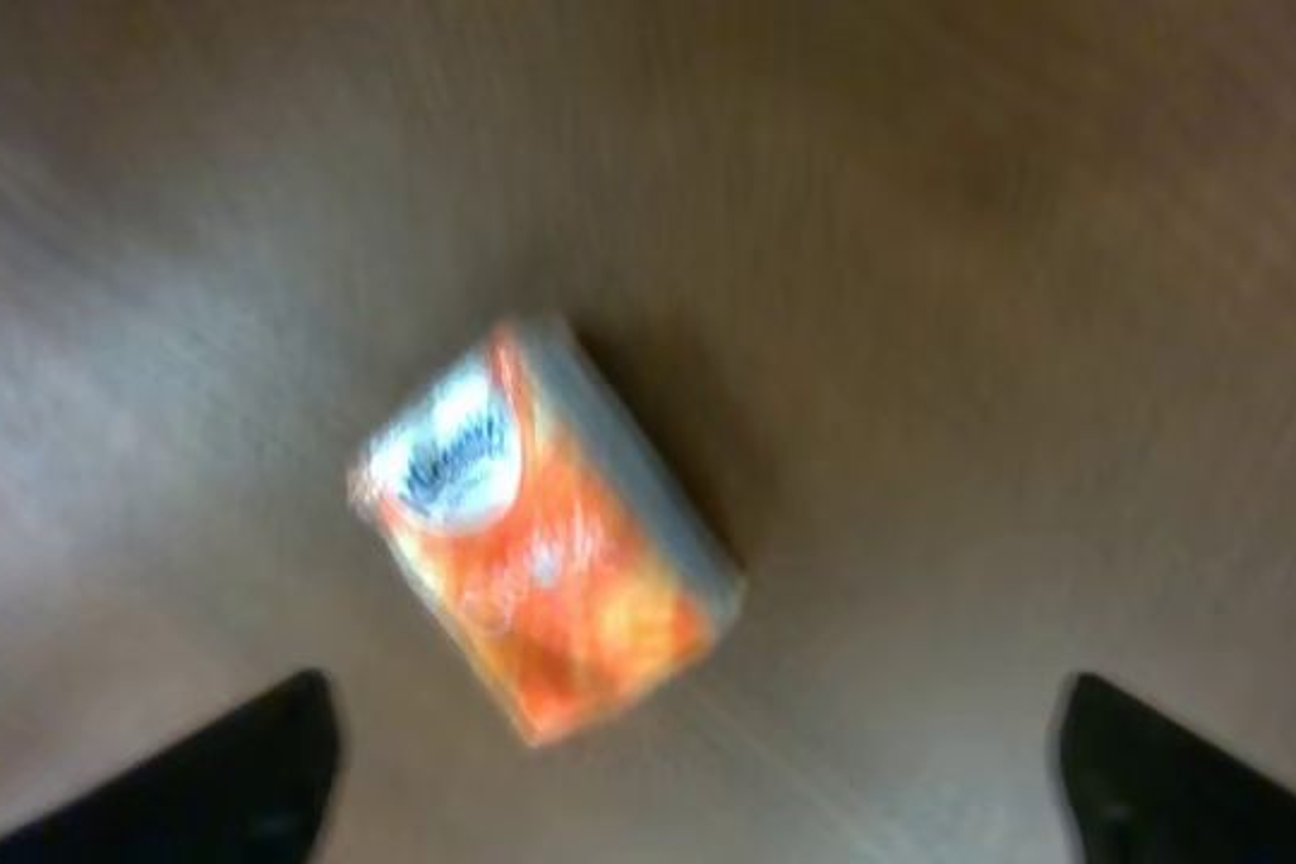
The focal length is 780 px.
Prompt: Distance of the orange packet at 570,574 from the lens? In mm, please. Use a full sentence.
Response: Along the camera's viewing axis, the orange packet at 570,574 is 157mm out.

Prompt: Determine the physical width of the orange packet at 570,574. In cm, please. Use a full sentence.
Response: From the image, the width of the orange packet at 570,574 is estimated at 5.7cm.

